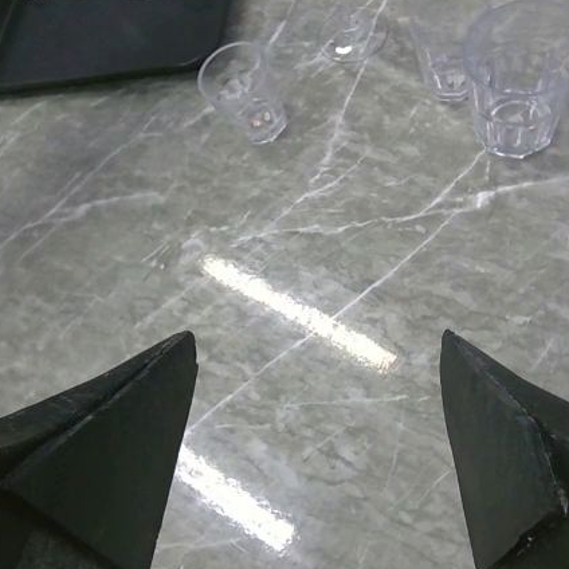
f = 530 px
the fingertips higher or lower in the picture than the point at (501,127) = Lower.
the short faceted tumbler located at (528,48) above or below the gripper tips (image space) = Above.
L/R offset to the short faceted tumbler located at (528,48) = 17.2 centimetres to the right.
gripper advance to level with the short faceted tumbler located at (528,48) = 36.7 centimetres.
